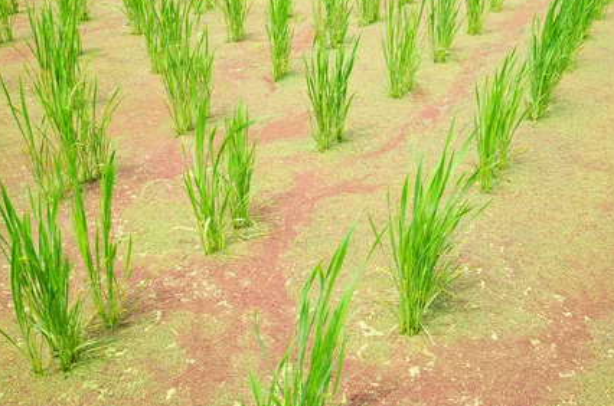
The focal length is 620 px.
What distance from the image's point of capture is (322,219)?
1779 mm

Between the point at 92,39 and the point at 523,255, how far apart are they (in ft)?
8.22

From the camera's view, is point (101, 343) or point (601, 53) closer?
point (101, 343)

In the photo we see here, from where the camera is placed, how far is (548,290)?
4.78 ft

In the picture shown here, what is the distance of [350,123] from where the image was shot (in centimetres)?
234

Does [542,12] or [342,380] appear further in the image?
[542,12]

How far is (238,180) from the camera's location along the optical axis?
1.68m

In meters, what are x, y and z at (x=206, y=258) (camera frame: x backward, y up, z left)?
(-1.64, -0.14, 0.26)

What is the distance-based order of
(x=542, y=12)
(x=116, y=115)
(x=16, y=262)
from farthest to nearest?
1. (x=542, y=12)
2. (x=116, y=115)
3. (x=16, y=262)

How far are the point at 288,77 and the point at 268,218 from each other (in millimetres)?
1093

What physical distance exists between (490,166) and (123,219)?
1.06m

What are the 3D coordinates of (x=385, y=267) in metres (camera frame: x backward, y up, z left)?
(-1.57, -0.16, -0.20)

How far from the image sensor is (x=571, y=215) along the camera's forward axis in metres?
1.73

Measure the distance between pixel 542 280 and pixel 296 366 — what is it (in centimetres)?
65

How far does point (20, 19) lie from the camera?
3524 millimetres

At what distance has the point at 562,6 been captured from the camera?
2.17 m

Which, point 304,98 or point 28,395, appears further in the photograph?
point 304,98

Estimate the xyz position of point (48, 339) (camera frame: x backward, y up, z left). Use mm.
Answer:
(-1290, -272, 516)

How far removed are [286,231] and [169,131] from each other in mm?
787

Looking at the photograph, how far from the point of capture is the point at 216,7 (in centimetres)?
353

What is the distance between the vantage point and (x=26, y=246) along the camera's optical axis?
46.1 inches

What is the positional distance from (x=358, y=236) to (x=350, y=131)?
2.19ft

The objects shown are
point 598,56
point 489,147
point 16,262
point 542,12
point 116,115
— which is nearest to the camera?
point 16,262
